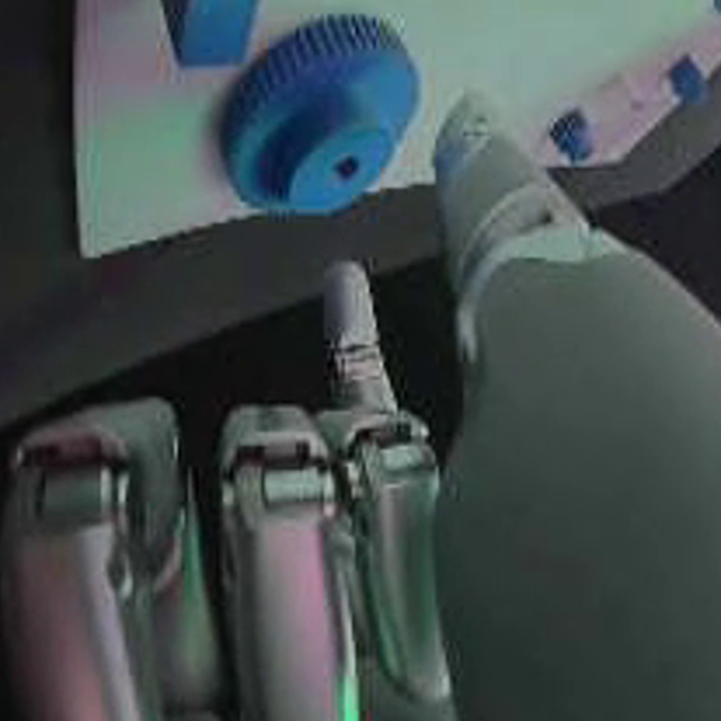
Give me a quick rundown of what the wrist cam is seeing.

A robot hand fills the lower and right parts of the view, reaching toward a pale board. There's a toothed wheel with a hub at the top, plus a few smaller parts on the board. The lighting is dim with pink and green tints.

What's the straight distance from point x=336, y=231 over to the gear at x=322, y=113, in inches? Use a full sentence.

Point x=336, y=231 and the gear at x=322, y=113 are 5.0 inches apart.

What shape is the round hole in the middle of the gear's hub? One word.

Square

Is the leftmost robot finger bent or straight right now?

It's bent at the knuckle.

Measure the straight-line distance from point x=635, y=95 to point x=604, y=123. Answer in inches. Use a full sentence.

The distance separating point x=635, y=95 and point x=604, y=123 is roughly 1.0 inches.

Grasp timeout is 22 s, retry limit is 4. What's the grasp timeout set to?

The grasp timeout is 22 s.

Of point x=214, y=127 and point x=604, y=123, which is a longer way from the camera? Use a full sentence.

For point x=214, y=127 versus point x=604, y=123, the deeper object is point x=604, y=123.

